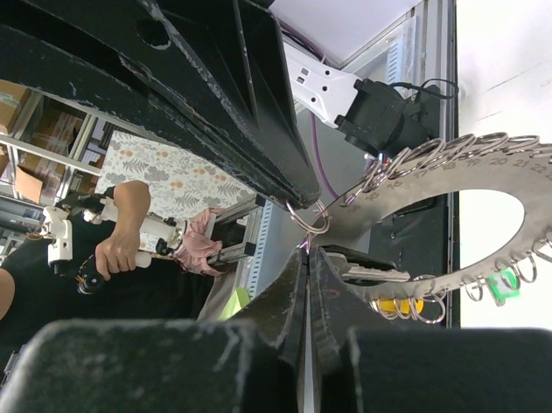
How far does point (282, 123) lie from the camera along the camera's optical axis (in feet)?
0.506

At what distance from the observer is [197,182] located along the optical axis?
255.9 cm

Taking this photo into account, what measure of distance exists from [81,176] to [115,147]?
357 mm

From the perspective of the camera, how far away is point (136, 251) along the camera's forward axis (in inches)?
39.87

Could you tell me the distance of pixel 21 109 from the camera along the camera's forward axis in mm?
2339

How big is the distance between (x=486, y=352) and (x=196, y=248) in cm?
106.1

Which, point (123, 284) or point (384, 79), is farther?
point (123, 284)

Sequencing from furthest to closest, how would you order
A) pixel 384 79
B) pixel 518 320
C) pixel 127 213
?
pixel 127 213
pixel 384 79
pixel 518 320

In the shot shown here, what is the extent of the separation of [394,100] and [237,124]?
1.280ft

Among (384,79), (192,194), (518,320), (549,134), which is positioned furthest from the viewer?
(192,194)

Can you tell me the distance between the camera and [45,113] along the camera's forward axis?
2.524m

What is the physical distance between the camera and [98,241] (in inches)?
42.01

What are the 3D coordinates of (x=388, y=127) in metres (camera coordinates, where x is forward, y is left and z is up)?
(0.471, -0.145, 0.102)

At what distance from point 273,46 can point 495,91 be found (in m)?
0.412

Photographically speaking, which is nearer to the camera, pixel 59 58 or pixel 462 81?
pixel 59 58

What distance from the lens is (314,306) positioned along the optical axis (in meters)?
0.088

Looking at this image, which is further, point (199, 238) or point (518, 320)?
point (199, 238)

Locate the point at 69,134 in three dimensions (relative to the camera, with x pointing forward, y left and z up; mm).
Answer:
(2549, 1313, 459)

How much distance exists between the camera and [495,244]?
1.253ft

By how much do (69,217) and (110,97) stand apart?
1.072 metres

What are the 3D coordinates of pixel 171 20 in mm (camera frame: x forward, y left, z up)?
(125, 33, 60)

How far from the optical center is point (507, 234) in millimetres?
374

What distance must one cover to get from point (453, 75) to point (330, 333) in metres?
0.555
